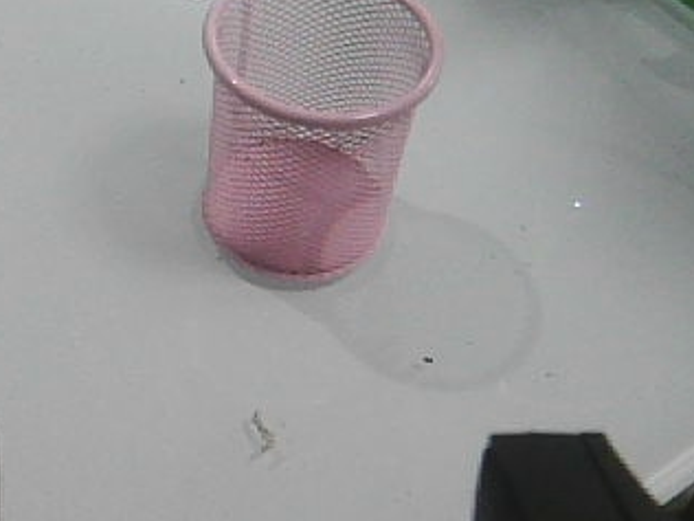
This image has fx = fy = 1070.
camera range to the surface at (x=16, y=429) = 39.0 centimeters.
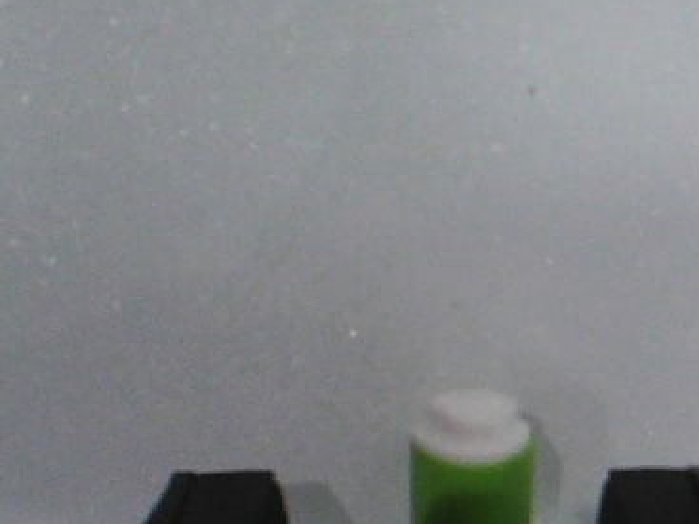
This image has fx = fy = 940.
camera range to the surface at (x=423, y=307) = 12.0 centimeters.
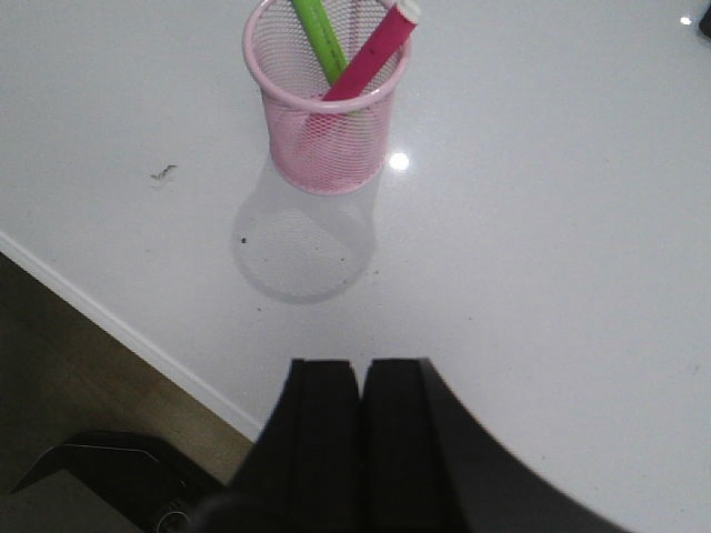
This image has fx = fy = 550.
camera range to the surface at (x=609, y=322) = 33.9 centimeters.
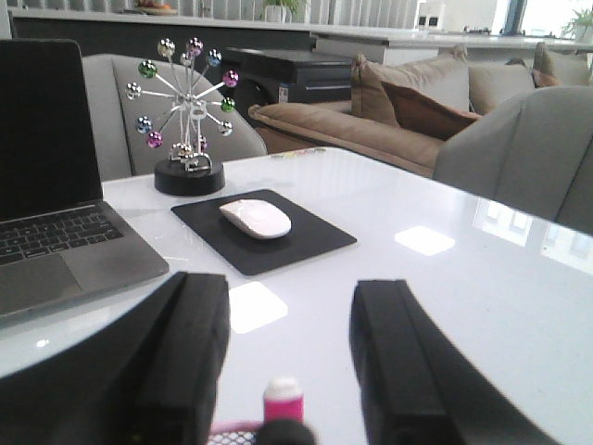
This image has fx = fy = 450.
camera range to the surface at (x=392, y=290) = 10.6 centimeters.
